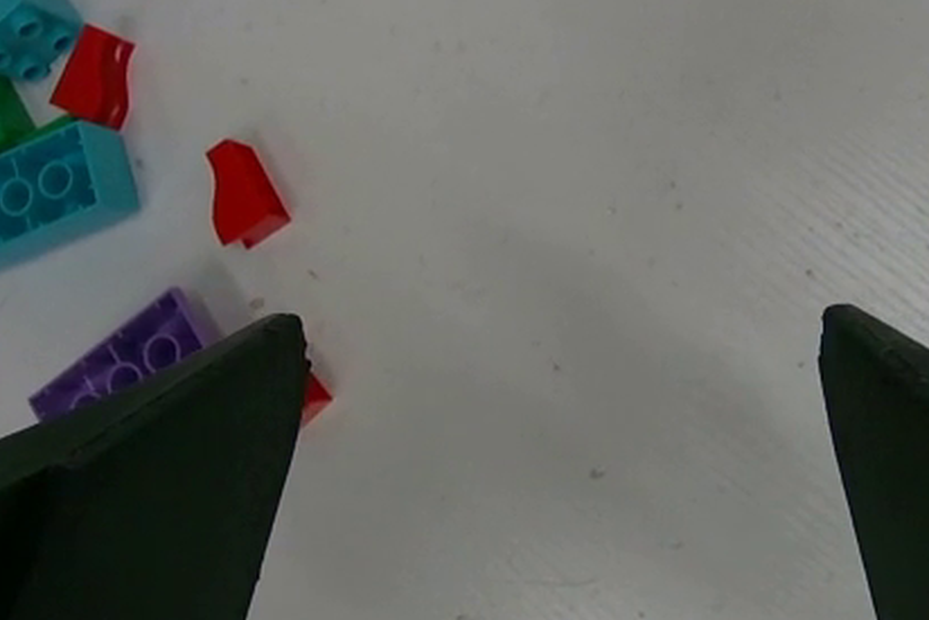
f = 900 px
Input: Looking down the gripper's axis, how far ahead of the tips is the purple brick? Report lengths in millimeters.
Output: 76 millimeters
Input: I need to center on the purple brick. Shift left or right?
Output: Left
